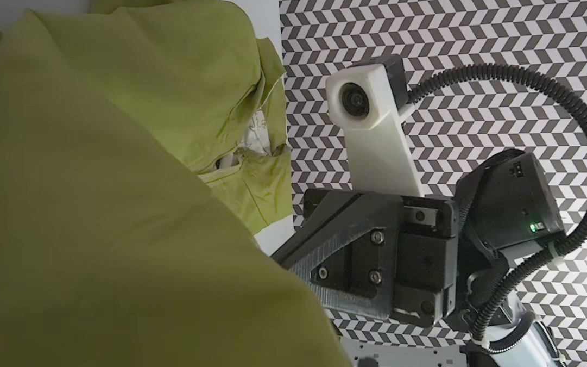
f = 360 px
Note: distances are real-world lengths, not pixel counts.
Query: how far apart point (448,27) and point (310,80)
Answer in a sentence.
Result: The distance from point (448,27) to point (310,80) is 0.282 meters.
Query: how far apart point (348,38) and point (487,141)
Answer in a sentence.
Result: The distance from point (348,38) to point (487,141) is 0.324 meters.
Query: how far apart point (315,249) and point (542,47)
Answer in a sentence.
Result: The distance from point (315,249) to point (542,47) is 0.624 meters.
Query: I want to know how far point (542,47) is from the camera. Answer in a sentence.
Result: From the viewpoint of this photo, point (542,47) is 0.578 meters away.
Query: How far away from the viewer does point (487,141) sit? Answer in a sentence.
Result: In camera coordinates, point (487,141) has a depth of 0.649 meters.
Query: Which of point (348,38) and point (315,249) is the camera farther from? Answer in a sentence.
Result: Between point (348,38) and point (315,249), the object deeper in the scene is point (348,38).
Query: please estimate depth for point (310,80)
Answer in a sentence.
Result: The depth of point (310,80) is 0.741 meters.
